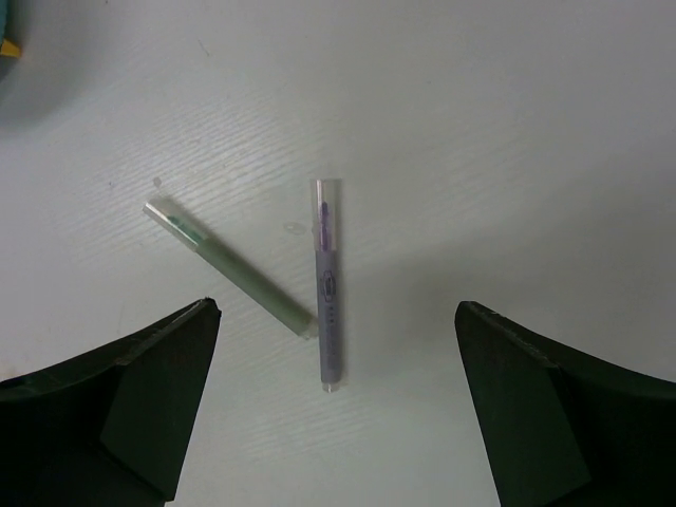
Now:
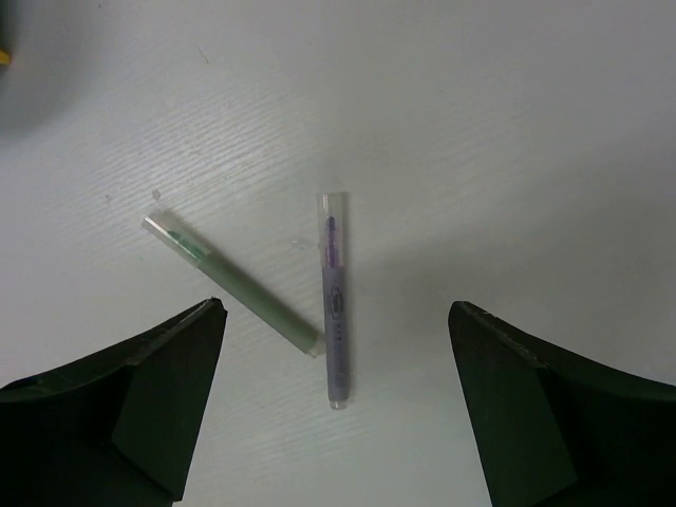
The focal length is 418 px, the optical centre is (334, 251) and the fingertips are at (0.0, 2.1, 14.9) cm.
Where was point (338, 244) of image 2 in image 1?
[331, 229]
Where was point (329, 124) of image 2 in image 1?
[323, 114]
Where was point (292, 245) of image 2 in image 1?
[286, 231]
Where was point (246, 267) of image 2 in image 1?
[242, 252]
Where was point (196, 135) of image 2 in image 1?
[196, 125]
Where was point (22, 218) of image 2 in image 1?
[28, 205]
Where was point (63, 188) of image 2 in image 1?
[68, 176]
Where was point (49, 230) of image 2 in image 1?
[53, 217]
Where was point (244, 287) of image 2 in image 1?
[240, 271]
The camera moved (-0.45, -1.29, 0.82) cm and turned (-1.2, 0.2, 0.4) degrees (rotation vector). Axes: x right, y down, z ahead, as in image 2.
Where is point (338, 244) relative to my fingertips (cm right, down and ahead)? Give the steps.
Match in image 1: (331, 229)
Lens distortion: small
With the camera's turn undone = (331, 229) rotated by (1.2, -0.2, -0.4) degrees = (329, 220)
Disparity in y = 220 − 244 = -24 px
Pixels from centre = 220 − 251 = -31 px
Depth = (focal length × move down − pixels from centre × move ahead) ÷ disparity = (418 × (-1.29) − (-31) × 0.82) ÷ (-24) = (-539.22 − (-25.42)) ÷ (-24) = -513.8 ÷ (-24) = 21.4 cm
Right of the camera = (x − centre x) × depth ÷ focal length = (338 − 334) × 21.4 ÷ 418 = 0.2 cm
Down from the camera = (y − centre y) × depth ÷ focal length = (244 − 251) × 21.4 ÷ 418 = -0.4 cm
From the fingertips = (right, down, depth) − fingertips = (0.2, -0.4, 21.4) − (0.0, 2.1, 14.9) = (0.2, -2.5, 6.5) cm
Would closing now pinch that exact spot? no
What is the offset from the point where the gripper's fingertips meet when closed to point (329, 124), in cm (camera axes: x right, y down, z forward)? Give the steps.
Match in image 1: (323, 114)
Lens distortion: small
With the camera's turn undone = (323, 114) rotated by (1.2, -0.2, -0.4) degrees = (320, 104)
Disparity in y = 104 − 124 = -20 px
Pixels from centre = 104 − 251 = -147 px
Depth = (focal length × move down − pixels from centre × move ahead) ÷ disparity = (418 × (-1.29) − (-147) × 0.82) ÷ (-20) = (-539.22 − (-120.54)) ÷ (-20) = -418.68 ÷ (-20) = 20.9 cm
Right of the camera = (x − centre x) × depth ÷ focal length = (329 − 334) × 20.9 ÷ 418 = -0.2 cm
Down from the camera = (y − centre y) × depth ÷ focal length = (124 − 251) × 20.9 ÷ 418 = -6.3 cm
From the fingertips = (right, down, depth) − fingertips = (-0.2, -6.3, 20.9) − (0.0, 2.1, 14.9) = (-0.2, -8.4, 6.0) cm
Would closing now pinch that exact spot? no
